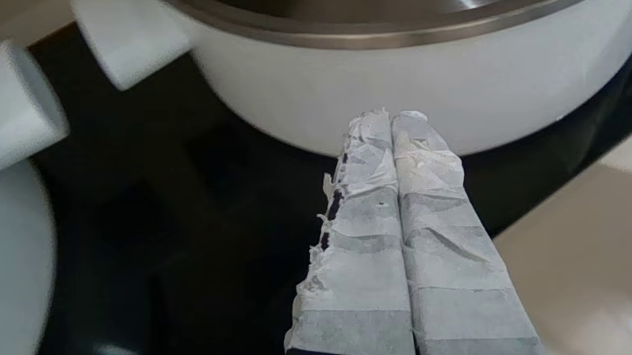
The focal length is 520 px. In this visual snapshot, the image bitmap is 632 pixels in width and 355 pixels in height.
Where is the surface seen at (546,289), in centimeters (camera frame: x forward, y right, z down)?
(25.3, 11.7, 5.7)

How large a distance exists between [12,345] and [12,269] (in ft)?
0.126

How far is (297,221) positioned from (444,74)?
0.125m

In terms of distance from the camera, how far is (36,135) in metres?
0.270

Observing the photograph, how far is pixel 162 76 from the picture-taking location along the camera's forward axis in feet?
1.271

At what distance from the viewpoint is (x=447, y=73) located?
226mm

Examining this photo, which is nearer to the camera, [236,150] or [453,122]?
[453,122]

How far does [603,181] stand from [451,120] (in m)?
0.096

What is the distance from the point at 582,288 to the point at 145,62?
25.2cm

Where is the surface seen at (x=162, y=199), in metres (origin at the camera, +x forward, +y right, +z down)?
(0.331, -0.096, 0.014)

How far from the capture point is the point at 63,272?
317 millimetres

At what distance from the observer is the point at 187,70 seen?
0.385 m

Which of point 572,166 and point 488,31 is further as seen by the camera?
point 572,166

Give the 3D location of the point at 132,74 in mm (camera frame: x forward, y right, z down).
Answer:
(273, -95, -54)

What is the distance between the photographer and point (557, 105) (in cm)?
27.2

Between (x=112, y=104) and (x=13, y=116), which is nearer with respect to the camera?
(x=13, y=116)

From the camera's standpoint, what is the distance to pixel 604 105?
29.3 cm

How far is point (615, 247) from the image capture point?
255mm

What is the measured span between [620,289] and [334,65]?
0.178 meters

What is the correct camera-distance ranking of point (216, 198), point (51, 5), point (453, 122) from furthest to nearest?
point (51, 5) → point (216, 198) → point (453, 122)

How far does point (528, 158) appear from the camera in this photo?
28.8 cm

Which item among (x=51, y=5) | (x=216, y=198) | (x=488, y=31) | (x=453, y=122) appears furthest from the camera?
(x=51, y=5)

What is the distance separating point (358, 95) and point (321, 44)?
0.037 metres
